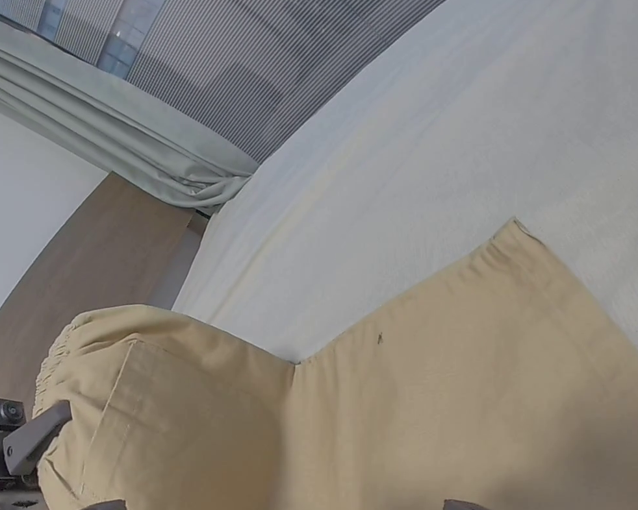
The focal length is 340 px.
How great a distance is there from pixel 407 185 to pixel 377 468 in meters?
0.297

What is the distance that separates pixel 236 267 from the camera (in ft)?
2.296

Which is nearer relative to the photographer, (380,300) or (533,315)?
(533,315)

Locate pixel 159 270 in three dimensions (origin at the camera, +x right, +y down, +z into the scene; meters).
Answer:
(-0.571, 0.041, 1.142)

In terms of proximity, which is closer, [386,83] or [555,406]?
[555,406]

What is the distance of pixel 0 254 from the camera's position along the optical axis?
2.689 ft

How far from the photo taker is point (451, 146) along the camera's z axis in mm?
365

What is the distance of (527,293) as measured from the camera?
0.193 m

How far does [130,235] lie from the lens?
1141 mm

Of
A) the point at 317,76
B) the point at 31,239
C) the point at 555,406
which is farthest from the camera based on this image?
the point at 317,76

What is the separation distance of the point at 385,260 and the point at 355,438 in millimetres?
173

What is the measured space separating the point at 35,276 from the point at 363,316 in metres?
1.063

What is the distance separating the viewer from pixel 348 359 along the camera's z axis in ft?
0.892

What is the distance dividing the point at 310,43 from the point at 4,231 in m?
1.198

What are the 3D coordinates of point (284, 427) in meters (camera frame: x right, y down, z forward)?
(-0.028, 0.147, 0.263)

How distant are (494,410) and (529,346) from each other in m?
0.042

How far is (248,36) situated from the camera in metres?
1.094

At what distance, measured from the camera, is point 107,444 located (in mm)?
149

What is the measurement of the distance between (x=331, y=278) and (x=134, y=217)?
1081 millimetres

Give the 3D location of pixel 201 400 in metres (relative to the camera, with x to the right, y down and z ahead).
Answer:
(-0.083, 0.100, 0.214)

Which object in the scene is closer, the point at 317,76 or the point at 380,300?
the point at 380,300

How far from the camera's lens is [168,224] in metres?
1.274

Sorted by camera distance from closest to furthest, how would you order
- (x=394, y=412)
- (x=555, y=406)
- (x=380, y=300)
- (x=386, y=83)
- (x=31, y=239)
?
(x=555, y=406) → (x=394, y=412) → (x=380, y=300) → (x=386, y=83) → (x=31, y=239)
